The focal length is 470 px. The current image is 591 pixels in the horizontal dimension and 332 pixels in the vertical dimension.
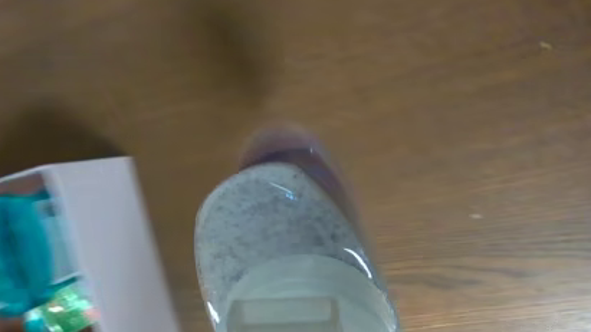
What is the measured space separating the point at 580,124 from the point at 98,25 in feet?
1.202

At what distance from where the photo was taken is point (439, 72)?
1.072 ft

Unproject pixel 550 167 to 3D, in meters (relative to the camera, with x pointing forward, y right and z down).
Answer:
(0.315, 0.169, 0.001)

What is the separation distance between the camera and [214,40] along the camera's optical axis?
14.33 inches

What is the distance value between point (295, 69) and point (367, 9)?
0.065m

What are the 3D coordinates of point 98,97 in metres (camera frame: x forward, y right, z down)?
(0.393, -0.167, -0.058)

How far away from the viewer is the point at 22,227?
281 mm

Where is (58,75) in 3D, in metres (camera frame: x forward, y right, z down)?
(0.401, -0.205, -0.078)

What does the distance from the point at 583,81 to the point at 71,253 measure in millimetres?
358

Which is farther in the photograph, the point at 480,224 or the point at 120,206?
the point at 120,206

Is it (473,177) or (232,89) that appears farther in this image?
(232,89)

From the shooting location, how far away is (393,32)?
1.090 feet

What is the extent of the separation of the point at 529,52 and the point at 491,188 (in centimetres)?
9.2

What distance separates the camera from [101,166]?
349mm

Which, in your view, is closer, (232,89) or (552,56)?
(552,56)

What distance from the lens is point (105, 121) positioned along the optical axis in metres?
0.393

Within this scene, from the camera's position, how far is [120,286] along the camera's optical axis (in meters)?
0.330

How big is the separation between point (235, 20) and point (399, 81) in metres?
0.131

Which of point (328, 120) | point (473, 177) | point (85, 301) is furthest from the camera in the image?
point (85, 301)

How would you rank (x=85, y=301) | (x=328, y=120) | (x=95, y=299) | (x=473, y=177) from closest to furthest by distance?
(x=95, y=299)
(x=473, y=177)
(x=328, y=120)
(x=85, y=301)

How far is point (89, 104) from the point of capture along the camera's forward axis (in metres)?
0.396

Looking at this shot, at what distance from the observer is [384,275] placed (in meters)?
0.347

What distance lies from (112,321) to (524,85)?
1.051 ft
